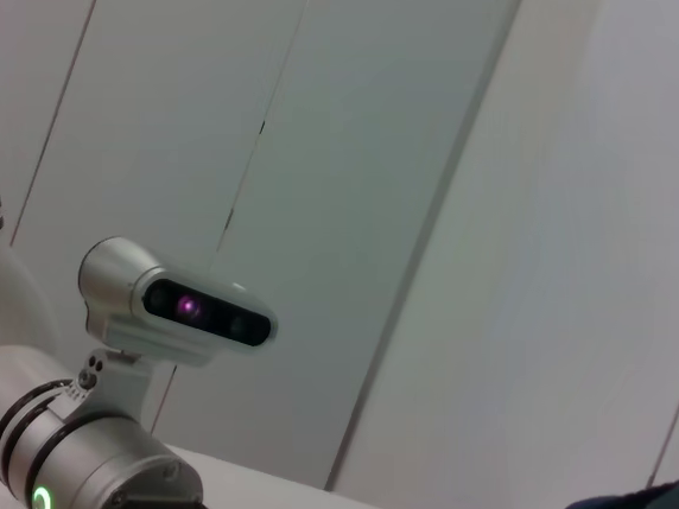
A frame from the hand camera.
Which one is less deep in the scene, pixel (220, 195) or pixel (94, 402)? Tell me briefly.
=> Should be pixel (94, 402).
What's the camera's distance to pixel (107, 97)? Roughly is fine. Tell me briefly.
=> Roughly 1.3 m.
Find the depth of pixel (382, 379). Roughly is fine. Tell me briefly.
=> That's 1.4 m.
